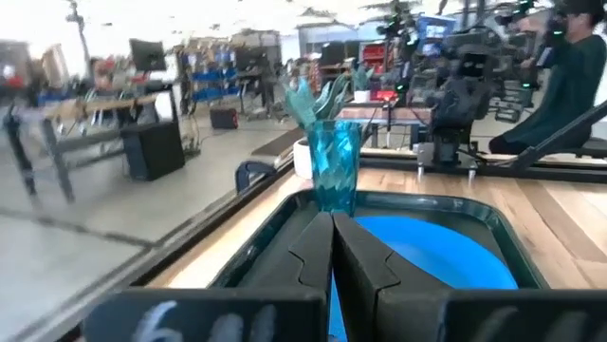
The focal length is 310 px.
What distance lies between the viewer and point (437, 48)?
57.1 centimetres

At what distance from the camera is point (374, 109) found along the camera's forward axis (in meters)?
1.800

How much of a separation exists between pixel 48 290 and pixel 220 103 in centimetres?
414.0

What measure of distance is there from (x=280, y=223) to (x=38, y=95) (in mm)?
4166

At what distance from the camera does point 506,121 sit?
1.705 feet

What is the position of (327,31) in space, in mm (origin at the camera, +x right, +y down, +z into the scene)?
(349, -2267, 4885)

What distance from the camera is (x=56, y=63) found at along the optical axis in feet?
11.364

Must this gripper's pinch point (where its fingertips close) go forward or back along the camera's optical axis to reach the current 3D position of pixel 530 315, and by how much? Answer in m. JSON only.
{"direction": "back", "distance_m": 0.074}

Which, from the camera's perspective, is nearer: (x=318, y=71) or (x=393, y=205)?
(x=393, y=205)

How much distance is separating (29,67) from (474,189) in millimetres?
4477

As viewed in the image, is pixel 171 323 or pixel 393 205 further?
pixel 393 205

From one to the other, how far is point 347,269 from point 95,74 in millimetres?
4530

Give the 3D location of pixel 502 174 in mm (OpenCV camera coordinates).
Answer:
(432, 0, 670)

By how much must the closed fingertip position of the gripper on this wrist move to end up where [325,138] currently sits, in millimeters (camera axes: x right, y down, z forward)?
(20, -74, 361)

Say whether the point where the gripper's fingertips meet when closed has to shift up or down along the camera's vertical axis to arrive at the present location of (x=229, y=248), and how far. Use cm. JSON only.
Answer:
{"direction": "down", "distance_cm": 9.1}

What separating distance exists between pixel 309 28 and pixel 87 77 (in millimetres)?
3204

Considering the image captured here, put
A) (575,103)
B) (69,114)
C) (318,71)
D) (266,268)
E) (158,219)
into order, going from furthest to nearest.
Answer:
(318,71)
(69,114)
(158,219)
(575,103)
(266,268)

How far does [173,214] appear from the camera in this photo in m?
2.667

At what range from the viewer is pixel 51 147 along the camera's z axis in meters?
3.125

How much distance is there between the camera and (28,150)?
11.259 feet

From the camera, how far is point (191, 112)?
16.866 ft

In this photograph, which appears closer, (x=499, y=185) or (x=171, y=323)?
(x=171, y=323)

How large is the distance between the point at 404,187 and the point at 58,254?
8.165 ft

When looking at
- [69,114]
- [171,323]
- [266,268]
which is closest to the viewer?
[171,323]

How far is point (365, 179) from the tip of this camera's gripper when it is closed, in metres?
0.603

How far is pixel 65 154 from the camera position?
3.241m

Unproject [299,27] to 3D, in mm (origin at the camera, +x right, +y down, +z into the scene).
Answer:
(-108, -2404, 5010)
